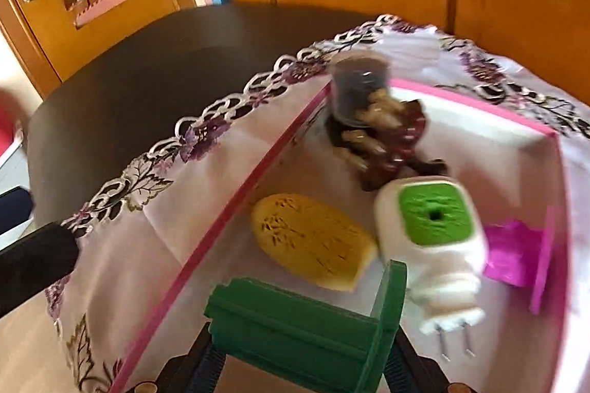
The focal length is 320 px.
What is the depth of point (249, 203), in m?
0.191
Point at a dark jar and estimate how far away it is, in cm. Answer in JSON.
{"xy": [357, 88], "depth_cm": 19.4}
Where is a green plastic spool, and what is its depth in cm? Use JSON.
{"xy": [303, 336], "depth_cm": 9.3}
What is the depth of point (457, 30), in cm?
34.5
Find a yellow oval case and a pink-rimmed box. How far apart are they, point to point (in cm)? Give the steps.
Yellow oval case: at (311, 245), depth ≈ 15.7 cm
Pink-rimmed box: at (225, 213), depth ≈ 17.9 cm
Offset across the image ≈ 5.2 cm
Depth offset = 17.9 - 15.7 = 2.2 cm
Total distance = sqrt(offset across the image^2 + depth offset^2) = sqrt(5.2^2 + 2.2^2) = 5.6 cm
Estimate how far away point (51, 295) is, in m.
0.211
